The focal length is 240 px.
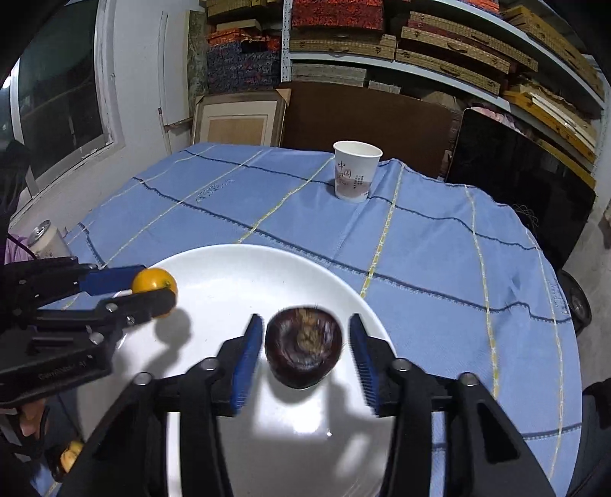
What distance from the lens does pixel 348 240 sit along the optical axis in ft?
0.970

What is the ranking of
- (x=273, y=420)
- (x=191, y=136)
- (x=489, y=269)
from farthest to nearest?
(x=191, y=136)
(x=489, y=269)
(x=273, y=420)

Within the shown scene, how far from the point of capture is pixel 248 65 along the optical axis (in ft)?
3.349

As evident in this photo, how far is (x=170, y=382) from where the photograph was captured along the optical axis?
0.223 feet

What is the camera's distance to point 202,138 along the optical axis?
123.8 cm

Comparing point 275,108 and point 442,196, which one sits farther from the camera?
point 275,108

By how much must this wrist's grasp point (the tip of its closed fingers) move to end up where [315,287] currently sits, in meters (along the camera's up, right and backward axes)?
(0.014, 0.006, -0.071)

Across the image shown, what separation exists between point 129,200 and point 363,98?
107.5 centimetres

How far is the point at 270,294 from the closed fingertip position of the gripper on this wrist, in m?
0.087

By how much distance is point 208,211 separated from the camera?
326mm

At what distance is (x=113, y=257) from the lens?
9.84 inches

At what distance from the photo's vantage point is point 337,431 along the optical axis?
0.132 metres

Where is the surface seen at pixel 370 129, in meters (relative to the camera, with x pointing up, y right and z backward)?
(0.643, 0.311, -0.996)

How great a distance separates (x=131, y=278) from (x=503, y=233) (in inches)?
21.17

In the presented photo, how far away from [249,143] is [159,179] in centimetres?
91.0

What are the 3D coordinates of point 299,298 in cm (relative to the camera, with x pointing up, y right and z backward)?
(-3.2, -0.7, -20.3)

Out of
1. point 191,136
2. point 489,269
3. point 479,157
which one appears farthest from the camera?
point 191,136

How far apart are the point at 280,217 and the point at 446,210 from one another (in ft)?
0.933

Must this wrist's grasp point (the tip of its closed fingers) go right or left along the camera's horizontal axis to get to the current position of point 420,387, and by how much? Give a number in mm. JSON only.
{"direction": "right", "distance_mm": 36}

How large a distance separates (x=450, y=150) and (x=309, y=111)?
73.9 centimetres

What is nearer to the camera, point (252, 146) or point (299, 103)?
point (252, 146)

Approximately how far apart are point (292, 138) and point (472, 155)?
0.923 m

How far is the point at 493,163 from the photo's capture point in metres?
0.763

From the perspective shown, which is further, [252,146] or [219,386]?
[252,146]

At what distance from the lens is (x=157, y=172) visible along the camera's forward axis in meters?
0.423

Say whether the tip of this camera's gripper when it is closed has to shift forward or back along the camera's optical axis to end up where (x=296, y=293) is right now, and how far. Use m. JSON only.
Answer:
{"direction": "forward", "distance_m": 0.075}

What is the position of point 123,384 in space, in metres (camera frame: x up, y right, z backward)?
(-0.106, -0.157, -0.134)
